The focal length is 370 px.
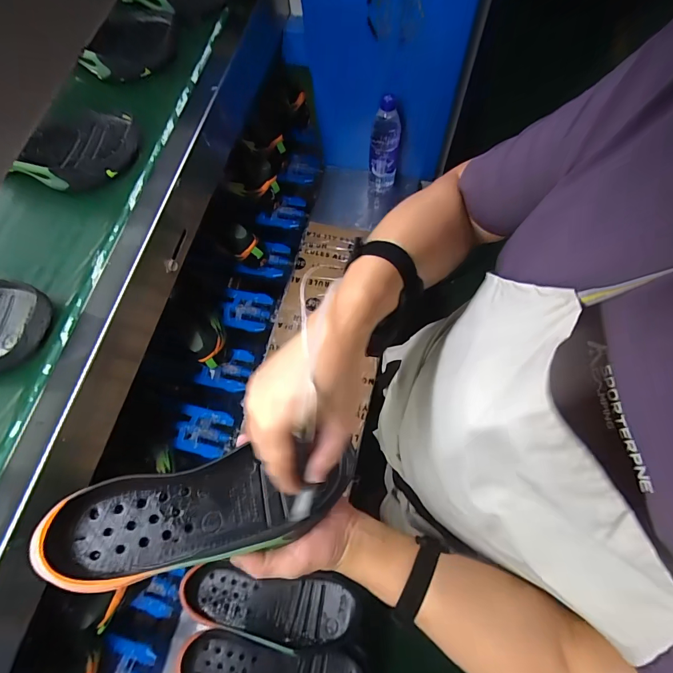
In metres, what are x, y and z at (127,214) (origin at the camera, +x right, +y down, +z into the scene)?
(-0.261, -0.152, 0.462)

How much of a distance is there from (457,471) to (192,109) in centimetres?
59.8

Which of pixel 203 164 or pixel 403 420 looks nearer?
pixel 403 420

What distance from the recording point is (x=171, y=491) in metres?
0.349

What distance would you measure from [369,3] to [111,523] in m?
0.812

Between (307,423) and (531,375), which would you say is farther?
(307,423)

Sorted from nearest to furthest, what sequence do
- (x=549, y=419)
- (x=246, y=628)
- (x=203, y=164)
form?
(x=549, y=419) < (x=246, y=628) < (x=203, y=164)

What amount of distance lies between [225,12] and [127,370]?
2.321 ft

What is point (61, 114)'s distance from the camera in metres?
0.489

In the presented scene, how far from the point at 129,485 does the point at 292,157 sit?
3.281ft

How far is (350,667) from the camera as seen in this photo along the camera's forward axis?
0.581 meters

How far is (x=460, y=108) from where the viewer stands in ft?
2.539

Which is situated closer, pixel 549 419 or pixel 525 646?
pixel 549 419

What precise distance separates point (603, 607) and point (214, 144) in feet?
3.763

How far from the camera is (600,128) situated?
0.227 metres

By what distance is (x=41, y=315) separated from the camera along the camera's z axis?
0.380 metres

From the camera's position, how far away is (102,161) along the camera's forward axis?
1.527 ft

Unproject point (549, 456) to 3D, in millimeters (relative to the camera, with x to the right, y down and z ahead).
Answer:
(117, 66, 202)

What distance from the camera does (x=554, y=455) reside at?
0.199 metres

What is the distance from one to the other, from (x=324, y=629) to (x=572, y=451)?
57.4 cm

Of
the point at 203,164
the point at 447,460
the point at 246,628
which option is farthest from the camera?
the point at 203,164

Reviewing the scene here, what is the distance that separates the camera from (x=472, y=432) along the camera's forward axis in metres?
0.251

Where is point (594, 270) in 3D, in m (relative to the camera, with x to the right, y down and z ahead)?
(0.144, -0.037, 0.206)
